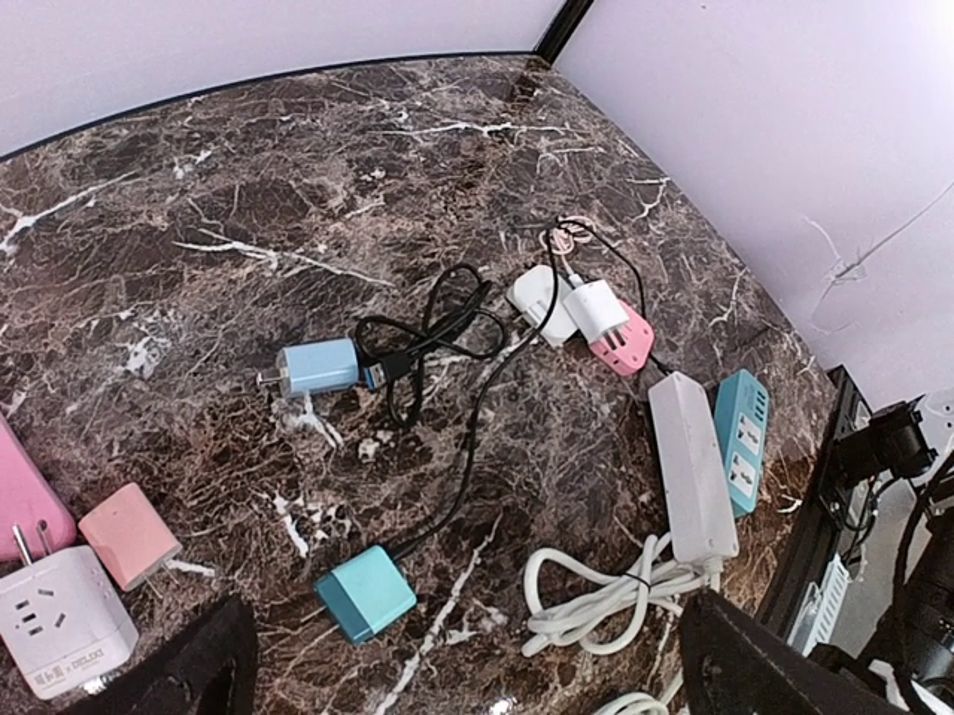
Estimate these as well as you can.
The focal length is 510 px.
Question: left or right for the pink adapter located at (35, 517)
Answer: left

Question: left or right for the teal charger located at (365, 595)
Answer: left

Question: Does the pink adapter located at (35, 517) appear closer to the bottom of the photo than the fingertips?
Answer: no

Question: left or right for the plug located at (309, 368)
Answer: left

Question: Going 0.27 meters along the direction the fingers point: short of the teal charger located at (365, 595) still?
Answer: no

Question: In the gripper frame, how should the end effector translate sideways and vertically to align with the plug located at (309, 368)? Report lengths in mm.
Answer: 91 millimeters left, 32 millimeters down

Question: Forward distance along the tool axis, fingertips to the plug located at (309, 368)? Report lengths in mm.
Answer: 192 millimeters

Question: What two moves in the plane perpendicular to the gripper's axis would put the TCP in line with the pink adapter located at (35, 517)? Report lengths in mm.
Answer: 221 millimeters left, 62 millimeters down

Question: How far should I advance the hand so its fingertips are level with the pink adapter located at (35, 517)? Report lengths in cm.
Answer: 7.5 centimeters

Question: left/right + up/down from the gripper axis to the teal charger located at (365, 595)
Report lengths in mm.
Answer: 55 millimeters left, 128 millimeters down

